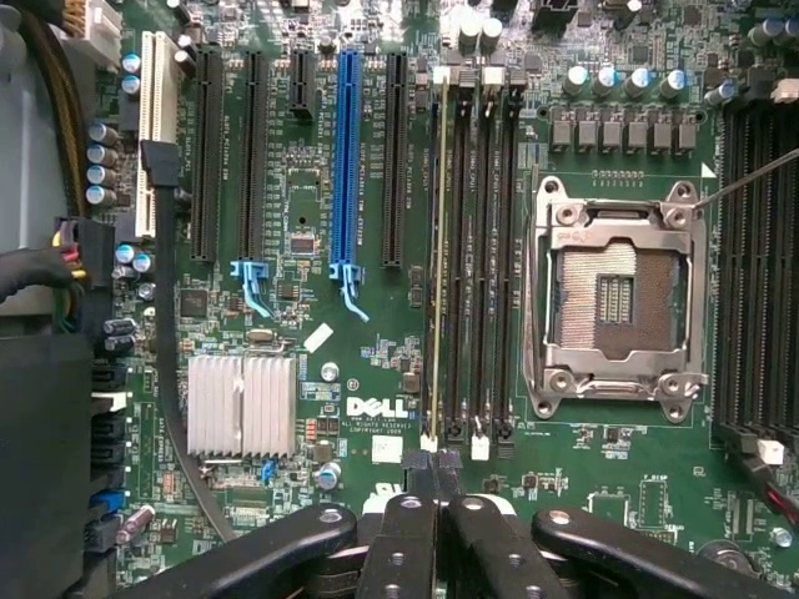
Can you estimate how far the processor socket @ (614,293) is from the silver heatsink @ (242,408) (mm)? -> Estimated: 165 millimeters.
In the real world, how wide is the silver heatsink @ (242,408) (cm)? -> Close to 4.5 centimeters.
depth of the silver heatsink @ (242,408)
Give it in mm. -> Roughly 207 millimeters.
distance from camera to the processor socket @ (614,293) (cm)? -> The camera is 20.7 centimeters from the processor socket @ (614,293).
